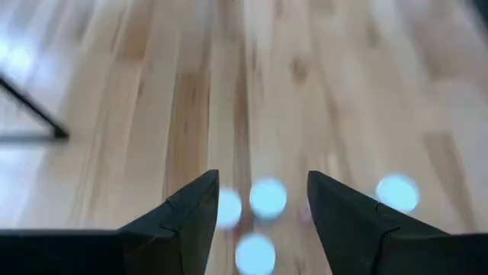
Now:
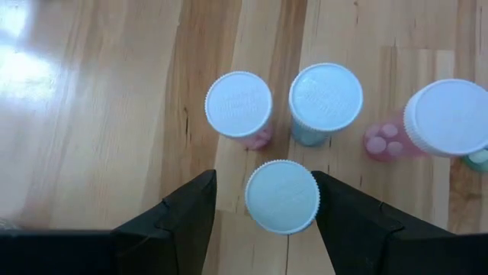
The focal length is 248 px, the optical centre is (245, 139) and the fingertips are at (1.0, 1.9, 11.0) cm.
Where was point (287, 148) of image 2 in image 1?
[252, 226]
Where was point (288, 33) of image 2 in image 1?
[241, 149]
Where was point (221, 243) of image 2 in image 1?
out of view
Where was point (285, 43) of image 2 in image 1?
[240, 156]
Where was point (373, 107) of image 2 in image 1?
[298, 196]
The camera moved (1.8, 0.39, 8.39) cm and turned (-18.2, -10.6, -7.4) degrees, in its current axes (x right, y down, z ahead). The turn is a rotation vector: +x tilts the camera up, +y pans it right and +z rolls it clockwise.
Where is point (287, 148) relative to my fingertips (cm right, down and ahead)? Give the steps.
In image 1: (252, 226)
Lens distortion: small
Corrected for the turn = (252, 226) rotated by (18.2, 10.6, 7.4) degrees = (291, 148)
Disparity in x = 291 - 287 = 4 px, too small to triangulate
Estimated depth ≈ 14.9 cm
Right of the camera = (x - centre x) × depth / focal length = (287 - 245) × 14.9 / 248 = 2.5 cm
Down from the camera = (y - centre y) × depth / focal length = (148 - 139) × 14.9 / 248 = 0.5 cm
From the fingertips = (right, down, depth) - fingertips = (2.5, 0.5, 14.9) - (1.0, 1.9, 11.0) = (1.5, -1.4, 3.9) cm
Between the fingers? no
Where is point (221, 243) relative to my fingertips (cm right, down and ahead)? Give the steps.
In image 1: out of view, so can't triangulate
Estimated depth ≈ 14.5 cm
Right of the camera = (x - centre x) × depth / focal length = (221 - 245) × 14.5 / 248 = -1.4 cm
Down from the camera = (y - centre y) × depth / focal length = (243 - 139) × 14.5 / 248 = 6.1 cm
From the fingertips = (right, down, depth) - fingertips = (-1.4, 6.1, 14.5) - (1.0, 1.9, 11.0) = (-2.4, 4.2, 3.5) cm
Between the fingers? no
